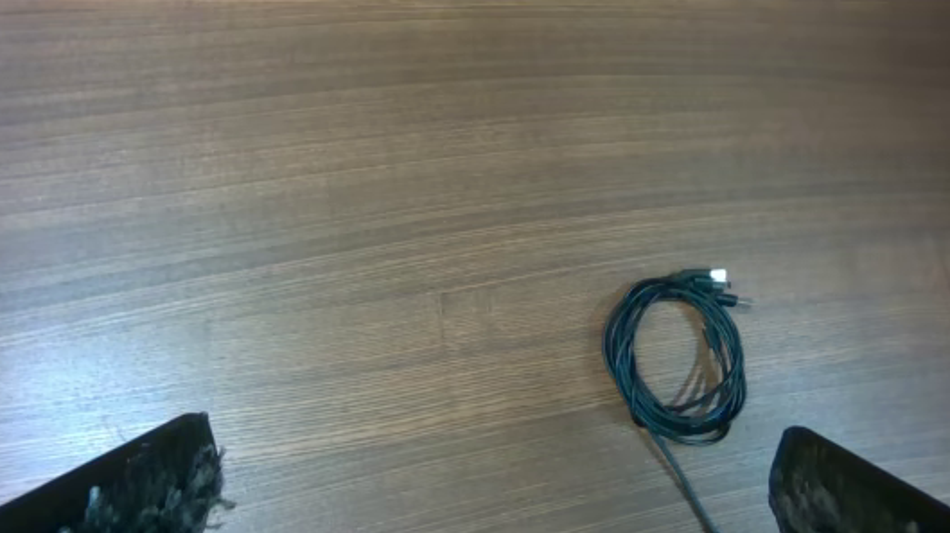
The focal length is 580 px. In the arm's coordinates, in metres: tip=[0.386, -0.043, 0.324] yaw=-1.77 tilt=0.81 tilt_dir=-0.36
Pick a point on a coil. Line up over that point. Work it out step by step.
Coil: at (615, 356)
Where the gripper would land: (419, 450)
Offset right in the image ≈ 0.143 m
Offset up in the image ≈ 0.068 m
Image right, in the arm's axes = (cos(yaw), sin(yaw)) = (cos(-1.77), sin(-1.77)) = (-0.198, -0.980)
Image up, in the arm's axes = (-sin(yaw), cos(yaw)) = (0.980, -0.198)
Move = offset right × image right + offset up × image up = 0.143 × (-0.198, -0.980) + 0.068 × (0.980, -0.198) = (0.038, -0.154) m
Goal = tip + move = (0.386, -0.043) + (0.038, -0.154) = (0.424, -0.197) m
Length of the move = √(0.038² + (-0.154)²) = 0.159 m
Lined up before the move (within 0.02 m)? 0.159 ≥ 0.02, so no
